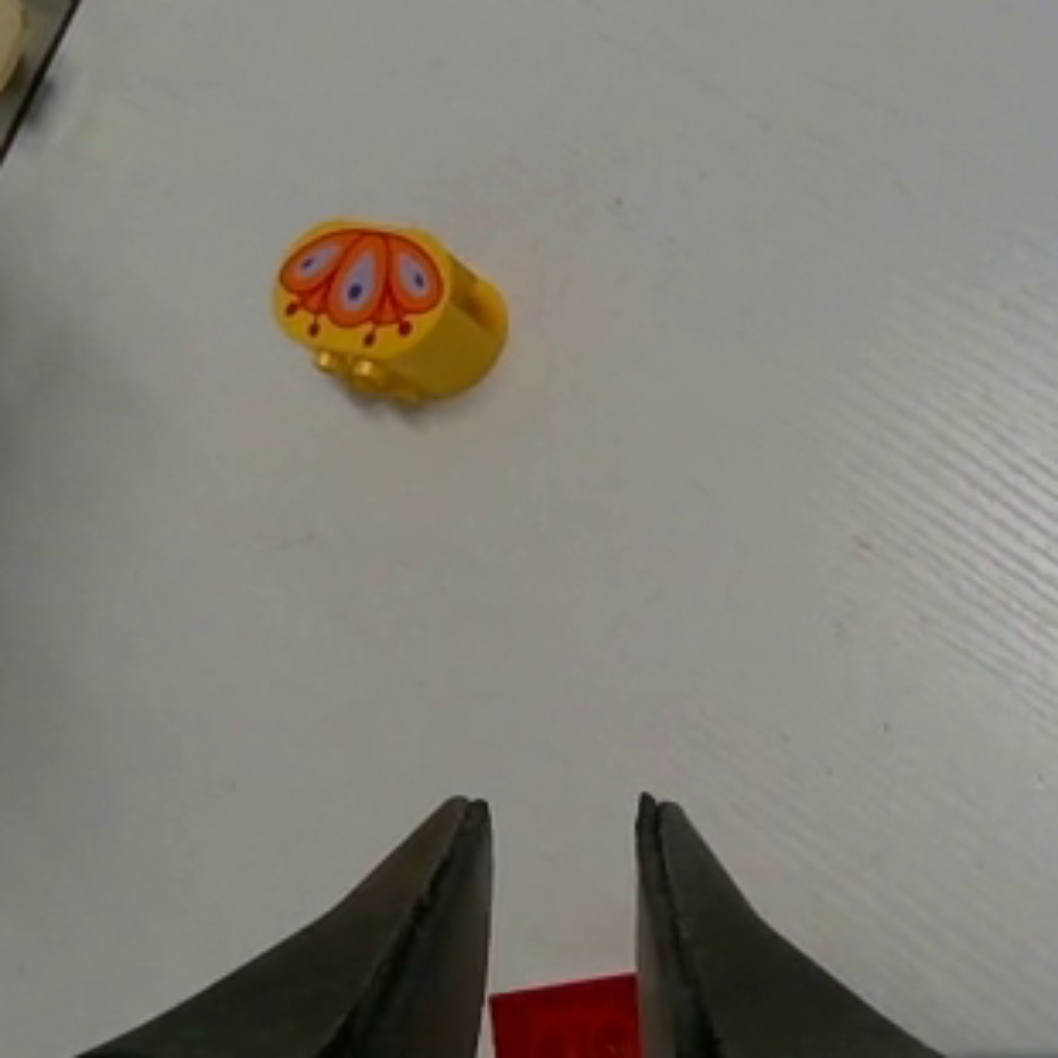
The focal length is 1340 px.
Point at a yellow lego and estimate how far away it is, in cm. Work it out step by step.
Location: (394, 315)
Opposite edges: (300, 244), (475, 380)
Apparent span = sqrt((475 - 300)^2 + (380 - 244)^2) = 222 px
Physical span ≈ 6.5 cm
Depth = focal length * physical span / apparent span = 1340 * 6.5 / 222 = 39.2 cm
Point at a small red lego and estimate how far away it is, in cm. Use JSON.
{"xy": [568, 1039], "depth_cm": 32.6}
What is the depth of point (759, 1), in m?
0.38
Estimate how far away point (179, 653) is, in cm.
42.9
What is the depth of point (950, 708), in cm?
32.1
